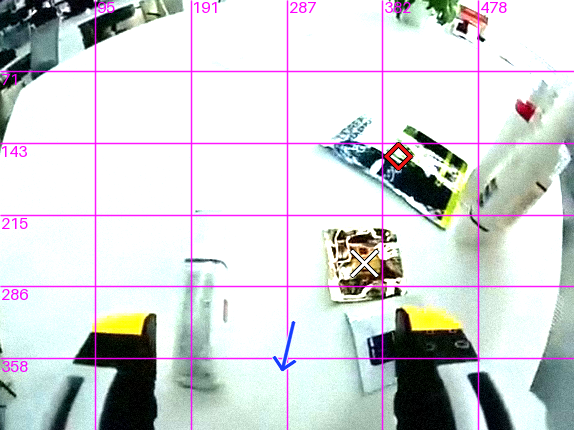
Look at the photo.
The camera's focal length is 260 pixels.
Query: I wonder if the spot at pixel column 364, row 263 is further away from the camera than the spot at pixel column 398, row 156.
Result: No
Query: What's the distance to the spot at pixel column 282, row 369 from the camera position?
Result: 5.8 in
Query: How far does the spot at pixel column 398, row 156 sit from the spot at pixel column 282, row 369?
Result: 9.1 in
